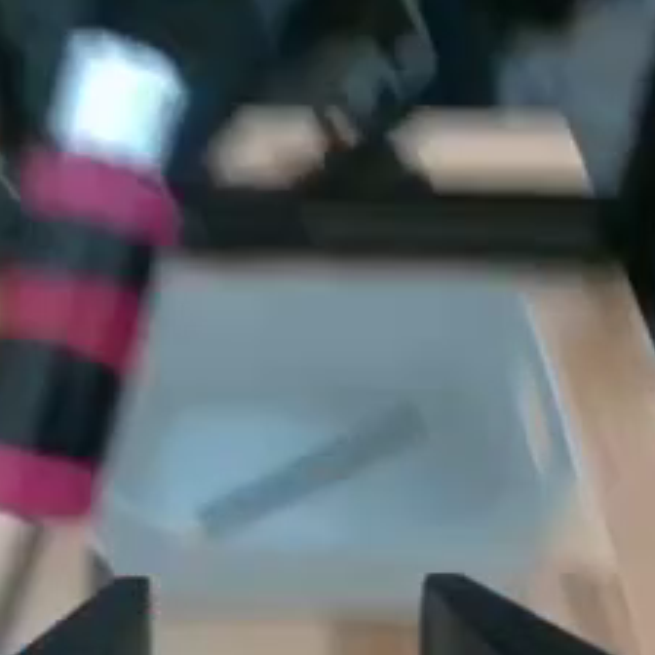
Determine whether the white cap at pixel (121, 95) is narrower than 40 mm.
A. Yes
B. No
A
